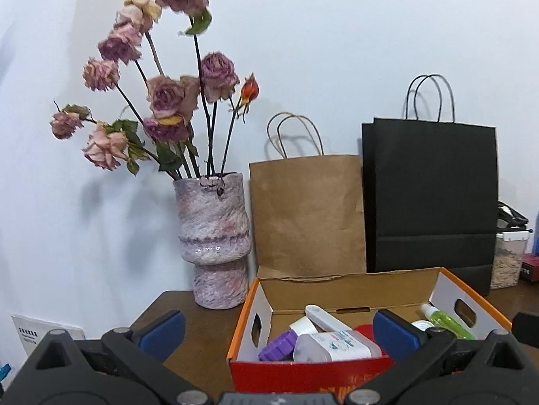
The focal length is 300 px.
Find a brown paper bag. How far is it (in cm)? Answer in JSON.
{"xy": [306, 202], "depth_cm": 52.8}
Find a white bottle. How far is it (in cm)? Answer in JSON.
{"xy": [341, 345], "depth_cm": 31.2}
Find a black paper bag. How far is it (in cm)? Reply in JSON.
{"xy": [429, 175], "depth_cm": 45.6}
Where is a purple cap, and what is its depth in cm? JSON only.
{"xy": [282, 345], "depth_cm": 35.0}
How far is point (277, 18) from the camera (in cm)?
49.5
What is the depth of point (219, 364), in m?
0.376
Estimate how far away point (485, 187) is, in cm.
44.1
